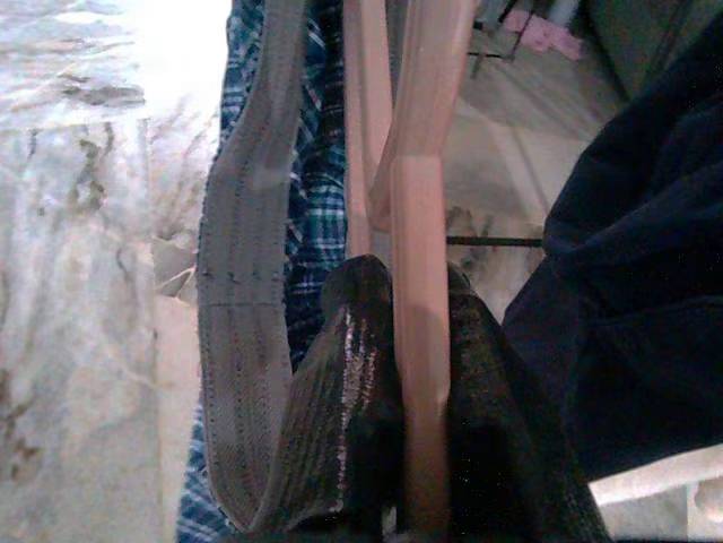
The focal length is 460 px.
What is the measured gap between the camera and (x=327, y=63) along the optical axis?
0.533 ft

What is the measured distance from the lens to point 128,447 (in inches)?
26.75

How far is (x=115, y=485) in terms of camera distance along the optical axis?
0.651 meters

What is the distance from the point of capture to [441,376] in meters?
0.061

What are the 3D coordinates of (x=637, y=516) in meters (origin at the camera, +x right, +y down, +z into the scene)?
(0.448, 0.404, 0.747)

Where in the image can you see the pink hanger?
(420, 204)

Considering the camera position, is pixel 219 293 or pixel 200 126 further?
pixel 200 126

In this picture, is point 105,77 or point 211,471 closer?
point 211,471

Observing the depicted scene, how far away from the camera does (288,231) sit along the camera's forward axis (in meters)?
0.160

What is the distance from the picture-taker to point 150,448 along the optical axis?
2.241 feet

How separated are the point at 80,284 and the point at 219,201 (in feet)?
2.588

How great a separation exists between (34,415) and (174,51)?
2.927 ft

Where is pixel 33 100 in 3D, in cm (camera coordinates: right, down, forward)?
(-71.6, -36.4, 99.6)

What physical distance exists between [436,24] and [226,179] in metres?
0.105

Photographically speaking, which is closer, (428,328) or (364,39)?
(428,328)

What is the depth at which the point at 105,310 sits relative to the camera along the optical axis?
2.559 feet

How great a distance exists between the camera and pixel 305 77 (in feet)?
0.536

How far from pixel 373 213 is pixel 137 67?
122.8 cm
